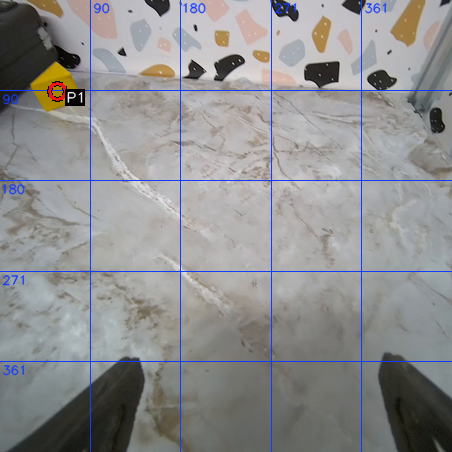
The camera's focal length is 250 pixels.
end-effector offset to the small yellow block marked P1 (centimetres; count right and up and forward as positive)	-23.7, 8.6, 25.8
